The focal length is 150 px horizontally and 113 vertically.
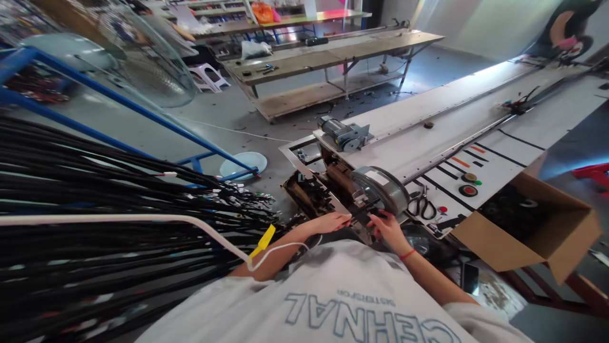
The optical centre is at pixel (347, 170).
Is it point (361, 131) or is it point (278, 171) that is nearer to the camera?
point (361, 131)

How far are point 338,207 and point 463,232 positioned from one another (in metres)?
0.586

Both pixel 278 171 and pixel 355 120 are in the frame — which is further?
pixel 278 171

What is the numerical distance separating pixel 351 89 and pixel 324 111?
24.46 inches

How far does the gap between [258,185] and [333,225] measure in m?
1.544

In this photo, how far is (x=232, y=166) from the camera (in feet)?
5.834

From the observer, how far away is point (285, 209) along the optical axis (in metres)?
1.490

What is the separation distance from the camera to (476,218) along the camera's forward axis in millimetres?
648

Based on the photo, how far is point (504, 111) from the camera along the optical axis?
0.901 m

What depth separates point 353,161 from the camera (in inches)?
26.39

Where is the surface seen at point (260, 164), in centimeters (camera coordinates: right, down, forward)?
(-96.2, -8.1, 165.9)

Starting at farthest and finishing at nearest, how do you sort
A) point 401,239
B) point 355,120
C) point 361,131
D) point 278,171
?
1. point 278,171
2. point 355,120
3. point 361,131
4. point 401,239

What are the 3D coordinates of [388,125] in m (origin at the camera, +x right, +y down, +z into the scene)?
(0.213, -0.310, 0.800)

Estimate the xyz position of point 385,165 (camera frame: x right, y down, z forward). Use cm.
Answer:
(16.2, -2.4, 65.3)

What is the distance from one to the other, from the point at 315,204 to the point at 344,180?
35.3 centimetres

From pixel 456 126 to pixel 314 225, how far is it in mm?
945

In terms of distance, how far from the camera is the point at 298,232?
13.74 inches

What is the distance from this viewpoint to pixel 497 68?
1.177 meters

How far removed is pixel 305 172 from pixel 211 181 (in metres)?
0.386

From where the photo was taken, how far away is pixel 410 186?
24.17 inches

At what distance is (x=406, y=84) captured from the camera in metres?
2.542

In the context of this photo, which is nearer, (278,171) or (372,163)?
(372,163)

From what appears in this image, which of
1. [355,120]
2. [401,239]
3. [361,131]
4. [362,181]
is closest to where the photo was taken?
[401,239]
